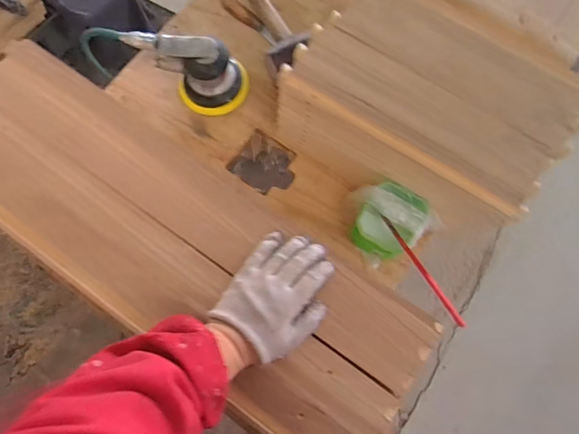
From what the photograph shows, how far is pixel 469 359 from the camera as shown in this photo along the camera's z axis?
4.467ft

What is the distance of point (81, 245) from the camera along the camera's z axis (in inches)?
18.52

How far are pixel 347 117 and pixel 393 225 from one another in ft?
0.547

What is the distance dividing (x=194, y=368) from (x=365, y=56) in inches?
18.22

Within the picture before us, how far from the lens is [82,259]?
465 mm

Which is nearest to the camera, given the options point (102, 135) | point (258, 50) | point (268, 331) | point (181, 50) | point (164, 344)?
point (164, 344)

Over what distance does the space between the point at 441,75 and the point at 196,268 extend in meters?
0.407

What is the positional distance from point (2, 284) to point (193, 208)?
51.52 inches

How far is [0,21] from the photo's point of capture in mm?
1390

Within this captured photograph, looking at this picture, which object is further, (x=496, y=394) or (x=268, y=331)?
(x=496, y=394)

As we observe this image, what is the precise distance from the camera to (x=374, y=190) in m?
0.568

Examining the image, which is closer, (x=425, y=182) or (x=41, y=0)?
(x=425, y=182)

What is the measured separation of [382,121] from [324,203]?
177 millimetres

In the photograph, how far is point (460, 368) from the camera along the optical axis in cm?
137.1

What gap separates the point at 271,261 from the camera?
1.473 ft

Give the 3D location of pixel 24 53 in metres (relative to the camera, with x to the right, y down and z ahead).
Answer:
(-0.363, -0.223, 0.547)

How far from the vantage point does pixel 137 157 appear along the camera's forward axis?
0.516m

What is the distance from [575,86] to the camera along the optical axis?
574 millimetres

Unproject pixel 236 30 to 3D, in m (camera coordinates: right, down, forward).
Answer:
(-0.100, -0.346, 0.757)

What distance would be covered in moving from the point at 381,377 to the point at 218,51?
523 mm

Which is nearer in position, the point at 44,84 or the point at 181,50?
the point at 44,84

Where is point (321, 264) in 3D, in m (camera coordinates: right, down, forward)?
(0.037, 0.055, 0.461)

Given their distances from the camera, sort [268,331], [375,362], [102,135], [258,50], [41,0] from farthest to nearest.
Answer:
[41,0], [258,50], [102,135], [375,362], [268,331]
